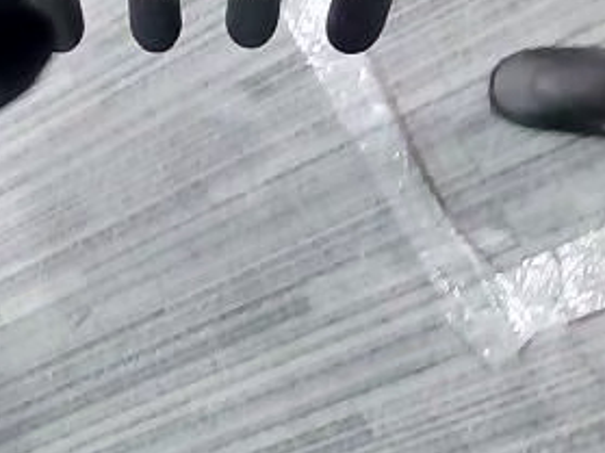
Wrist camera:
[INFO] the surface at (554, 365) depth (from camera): 57.2cm
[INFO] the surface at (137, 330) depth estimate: 59.6cm
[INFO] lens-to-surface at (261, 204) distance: 58.8cm
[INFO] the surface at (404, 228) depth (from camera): 58.1cm
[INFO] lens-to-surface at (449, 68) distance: 57.8cm
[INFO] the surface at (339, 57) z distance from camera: 58.6cm
